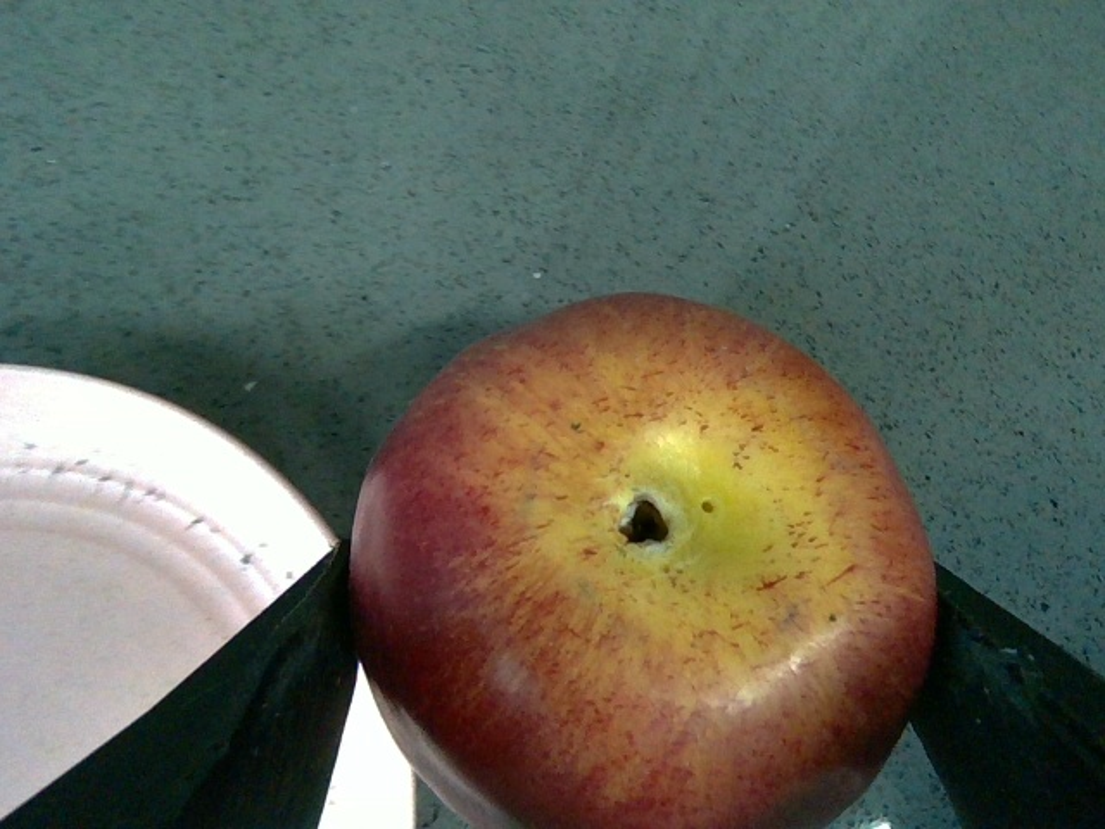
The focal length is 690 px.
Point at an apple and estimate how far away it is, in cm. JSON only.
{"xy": [643, 579], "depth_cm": 7.4}
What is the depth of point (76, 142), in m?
0.234
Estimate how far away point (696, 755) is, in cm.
6.7
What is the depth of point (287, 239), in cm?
23.7
